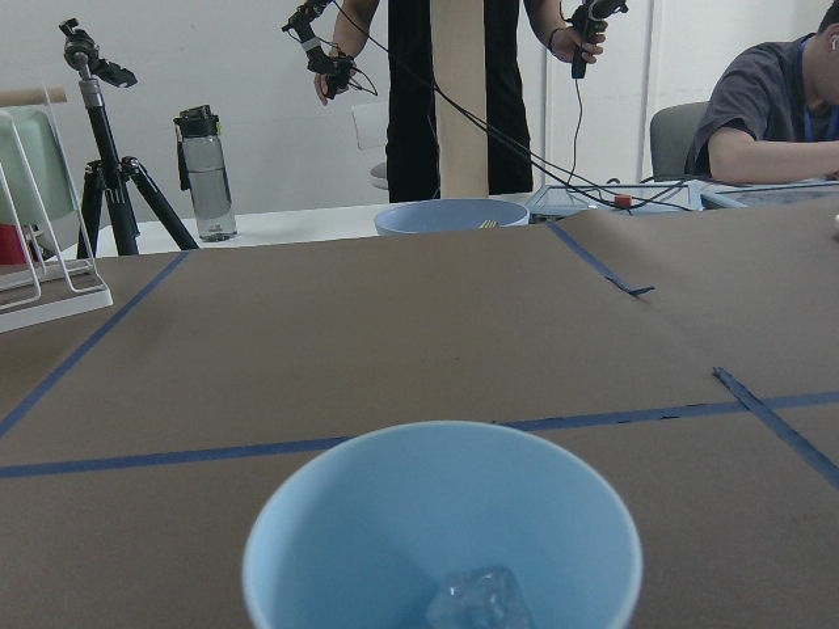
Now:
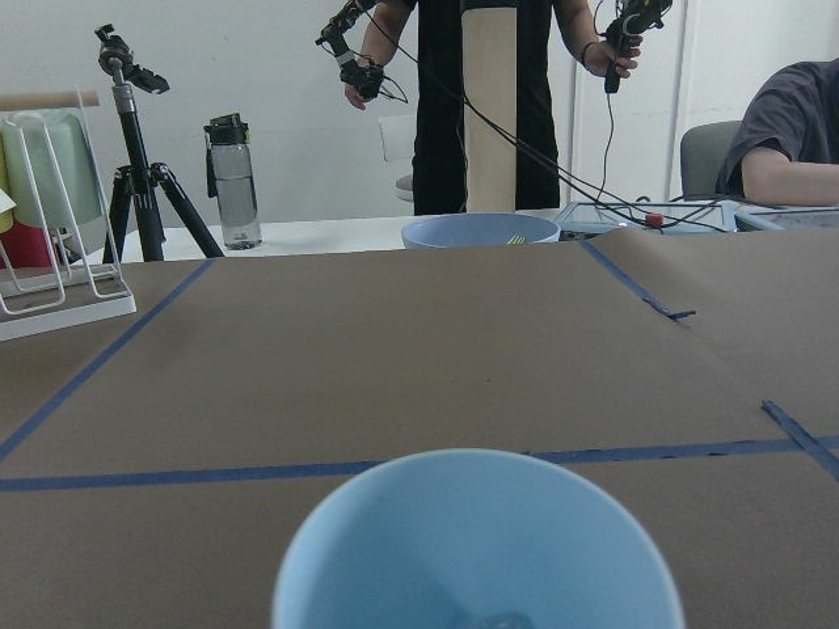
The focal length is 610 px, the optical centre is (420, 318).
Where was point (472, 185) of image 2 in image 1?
[445, 171]
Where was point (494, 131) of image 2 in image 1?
[465, 118]
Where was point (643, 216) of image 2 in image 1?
[612, 198]
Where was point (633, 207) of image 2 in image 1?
[603, 189]
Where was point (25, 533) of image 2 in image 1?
[15, 516]
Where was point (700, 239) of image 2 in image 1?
[663, 218]
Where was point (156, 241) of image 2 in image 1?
[130, 235]
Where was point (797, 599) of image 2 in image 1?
[736, 542]
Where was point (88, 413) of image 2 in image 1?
[70, 403]
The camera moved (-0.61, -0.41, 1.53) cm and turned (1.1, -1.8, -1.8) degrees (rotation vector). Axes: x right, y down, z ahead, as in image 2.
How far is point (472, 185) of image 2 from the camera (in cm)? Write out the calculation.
Same point in image 1: (445, 171)
Lens distortion: small
Without the rotation = (445, 171) rotated by (-1.1, 1.8, 1.8) degrees = (468, 184)
Parallax in x = 468 - 472 = -4 px, too small to triangulate
Depth by eye ~ 121.3 cm
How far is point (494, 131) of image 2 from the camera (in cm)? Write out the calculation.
Same point in image 1: (465, 118)
Lens distortion: small
Without the rotation = (465, 118) rotated by (-1.1, 1.8, 1.8) degrees = (490, 132)
Parallax in x = 490 - 494 = -4 px, too small to triangulate
Depth by eye ~ 117.3 cm
